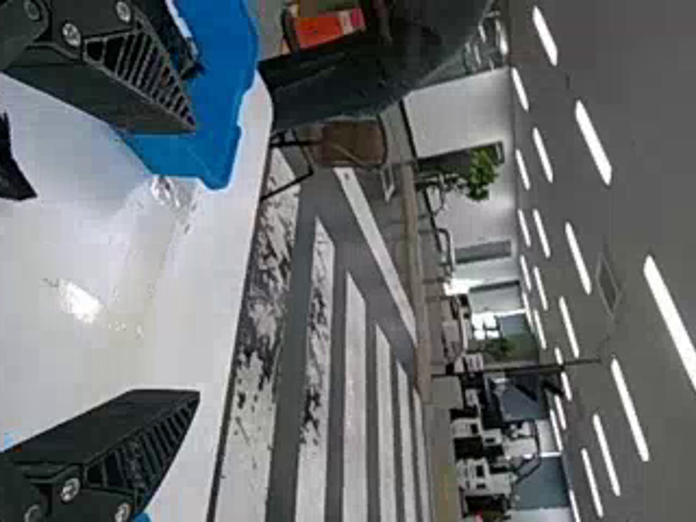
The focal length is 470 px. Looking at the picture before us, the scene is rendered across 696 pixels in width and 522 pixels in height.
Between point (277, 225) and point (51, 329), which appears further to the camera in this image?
point (277, 225)

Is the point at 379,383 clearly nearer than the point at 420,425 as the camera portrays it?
Yes

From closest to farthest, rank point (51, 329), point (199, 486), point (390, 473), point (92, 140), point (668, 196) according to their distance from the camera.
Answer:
point (51, 329)
point (92, 140)
point (199, 486)
point (668, 196)
point (390, 473)

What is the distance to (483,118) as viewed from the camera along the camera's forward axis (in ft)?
29.07

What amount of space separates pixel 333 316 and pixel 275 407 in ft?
4.04

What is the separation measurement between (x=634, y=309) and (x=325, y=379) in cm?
388.5

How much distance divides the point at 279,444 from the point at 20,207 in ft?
7.21

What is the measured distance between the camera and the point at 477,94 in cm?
882.2

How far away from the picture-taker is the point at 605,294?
19.660 feet

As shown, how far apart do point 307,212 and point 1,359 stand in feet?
10.10

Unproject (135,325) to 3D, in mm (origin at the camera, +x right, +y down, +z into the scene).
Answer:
(-204, 62, 464)

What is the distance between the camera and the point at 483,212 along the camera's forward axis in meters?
8.98

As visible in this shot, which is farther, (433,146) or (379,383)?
(433,146)

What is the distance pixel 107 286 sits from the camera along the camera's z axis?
17.24 inches

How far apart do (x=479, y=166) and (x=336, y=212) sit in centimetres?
559.3

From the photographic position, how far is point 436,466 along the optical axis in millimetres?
6710

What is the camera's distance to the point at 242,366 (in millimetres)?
2140

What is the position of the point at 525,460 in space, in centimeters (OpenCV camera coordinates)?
(394.2, 442.4, 1028.7)

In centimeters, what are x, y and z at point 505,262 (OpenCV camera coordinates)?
(305.3, 2.2, 899.4)

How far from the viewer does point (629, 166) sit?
4.63 metres

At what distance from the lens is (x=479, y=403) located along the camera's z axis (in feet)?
31.04

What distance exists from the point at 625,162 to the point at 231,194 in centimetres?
513.9

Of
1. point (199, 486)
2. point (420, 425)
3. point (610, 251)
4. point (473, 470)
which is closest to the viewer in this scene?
point (199, 486)
